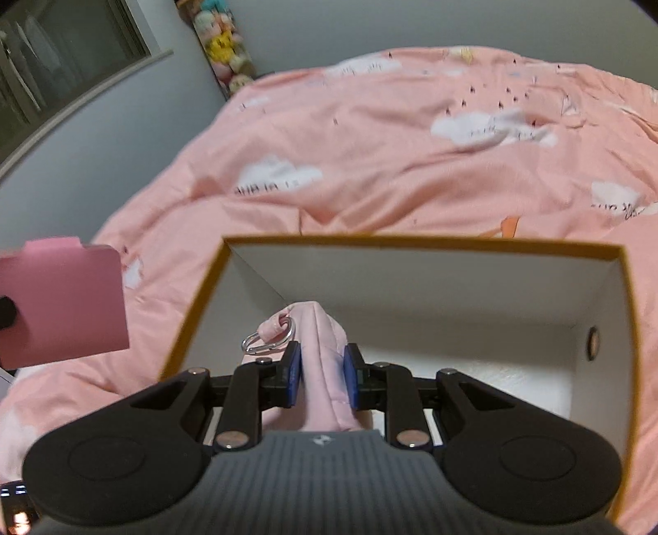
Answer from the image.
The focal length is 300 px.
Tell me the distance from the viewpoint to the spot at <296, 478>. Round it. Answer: about 2 inches
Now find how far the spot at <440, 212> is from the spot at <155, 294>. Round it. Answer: about 14 inches
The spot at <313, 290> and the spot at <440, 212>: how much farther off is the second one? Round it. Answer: about 2 inches
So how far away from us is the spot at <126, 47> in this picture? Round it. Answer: about 44 inches
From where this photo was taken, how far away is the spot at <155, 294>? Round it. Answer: about 13 inches
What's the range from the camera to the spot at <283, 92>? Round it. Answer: about 32 inches
